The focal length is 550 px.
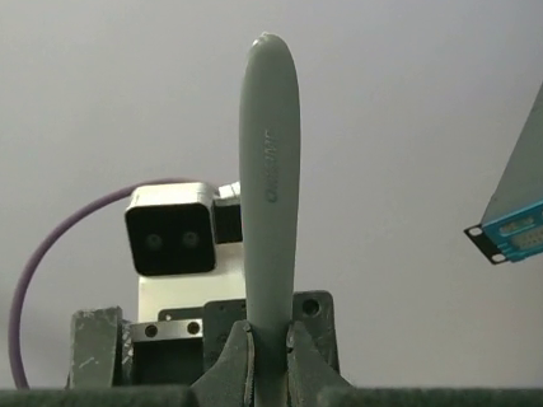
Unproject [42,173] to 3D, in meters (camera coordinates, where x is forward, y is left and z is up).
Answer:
(0.657, 0.271, 0.036)

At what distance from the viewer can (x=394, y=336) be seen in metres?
0.695

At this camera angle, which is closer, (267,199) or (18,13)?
(267,199)

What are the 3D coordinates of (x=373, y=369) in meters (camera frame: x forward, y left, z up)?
(0.699, -0.129, -0.210)

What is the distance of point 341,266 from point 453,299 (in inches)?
5.88

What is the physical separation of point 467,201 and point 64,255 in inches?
19.49

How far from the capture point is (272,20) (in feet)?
2.125

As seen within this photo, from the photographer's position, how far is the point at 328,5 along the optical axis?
0.648 meters

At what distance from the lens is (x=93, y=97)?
25.58 inches

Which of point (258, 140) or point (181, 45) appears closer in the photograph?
point (258, 140)

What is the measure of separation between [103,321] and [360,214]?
1.535 feet

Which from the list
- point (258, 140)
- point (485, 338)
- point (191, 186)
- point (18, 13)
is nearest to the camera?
point (258, 140)

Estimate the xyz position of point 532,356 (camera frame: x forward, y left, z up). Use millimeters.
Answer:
(704, -336, -197)

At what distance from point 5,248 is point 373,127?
465mm

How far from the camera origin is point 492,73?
26.07 inches

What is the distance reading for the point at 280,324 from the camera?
0.139 metres

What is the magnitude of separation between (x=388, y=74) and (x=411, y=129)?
7.2 cm

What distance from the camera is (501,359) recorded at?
703mm

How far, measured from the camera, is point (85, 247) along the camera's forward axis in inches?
26.22

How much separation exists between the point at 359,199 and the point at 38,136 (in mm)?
389

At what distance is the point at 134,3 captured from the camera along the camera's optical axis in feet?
2.100

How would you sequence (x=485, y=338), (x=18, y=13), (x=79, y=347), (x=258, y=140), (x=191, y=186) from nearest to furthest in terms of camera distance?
(x=258, y=140) → (x=79, y=347) → (x=191, y=186) → (x=18, y=13) → (x=485, y=338)

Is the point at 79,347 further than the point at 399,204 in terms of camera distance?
No
